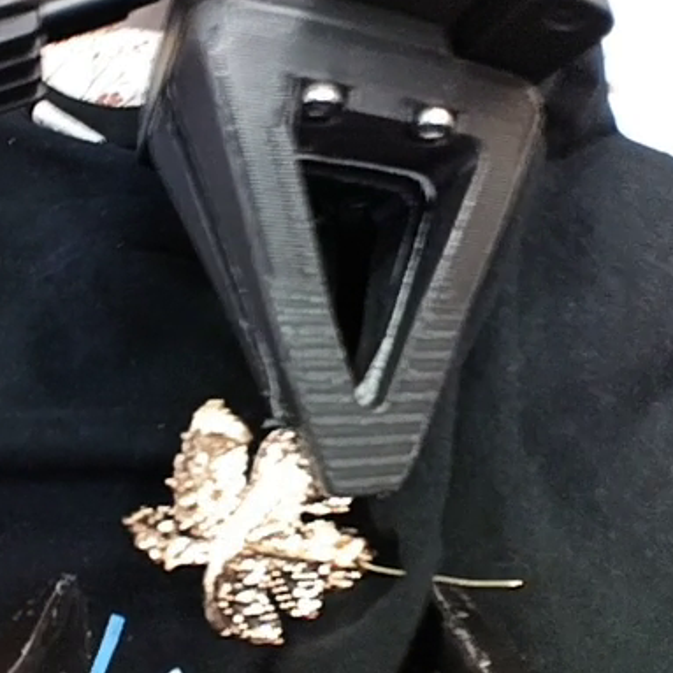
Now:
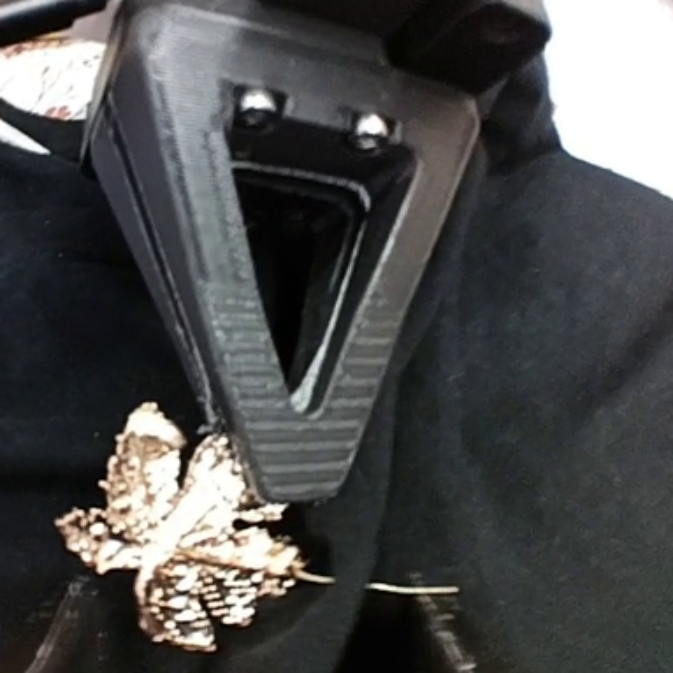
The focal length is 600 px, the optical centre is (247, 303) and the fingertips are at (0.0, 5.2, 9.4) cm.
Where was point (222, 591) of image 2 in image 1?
[289, 584]
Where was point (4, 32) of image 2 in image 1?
[58, 27]
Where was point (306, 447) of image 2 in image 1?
[371, 441]
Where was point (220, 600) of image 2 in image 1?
[287, 593]
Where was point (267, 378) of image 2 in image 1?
[333, 373]
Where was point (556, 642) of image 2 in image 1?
[608, 635]
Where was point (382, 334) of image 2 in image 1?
[446, 327]
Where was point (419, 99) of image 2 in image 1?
[480, 88]
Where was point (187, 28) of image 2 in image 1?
[247, 22]
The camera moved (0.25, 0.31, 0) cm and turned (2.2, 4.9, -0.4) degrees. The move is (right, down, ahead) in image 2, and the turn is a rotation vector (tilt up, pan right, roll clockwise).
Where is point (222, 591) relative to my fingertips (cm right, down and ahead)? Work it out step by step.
Match in image 1: (289, 584)
Lens distortion: noticeable, but triangulation still works here
Without the rotation = (289, 584) rotated by (-2.2, -4.9, 0.4) degrees = (236, 612)
Shift in y = 612 − 591 = 21 px
Pixels from centre = 612 − 303 = 309 px
Depth = (focal length × move down − pixels from centre × move ahead) / shift = (600 × 0.31 − 309 × 0) / 21 = (186 − 0) / 21 = 186 / 21 = 8.9 cm
Right of the camera ≈ -0.4 cm
Down from the camera ≈ 4.6 cm
From the fingertips = (right, down, depth) − fingertips = (-0.4, 4.6, 8.9) − (0.0, 5.2, 9.4) = (-0.4, -0.6, -0.5) cm
Between the fingers? yes
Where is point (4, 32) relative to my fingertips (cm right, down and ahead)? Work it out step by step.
Match in image 1: (58, 27)
Lens distortion: too large to triangulate
Depth ≈ 9.3 cm
Right of the camera ≈ -4.3 cm
Down from the camera ≈ -4.8 cm
From the fingertips = (right, down, depth) − fingertips = (-4.3, -4.8, 9.3) − (0.0, 5.2, 9.4) = (-4.3, -10.0, -0.1) cm
Between the fingers? no
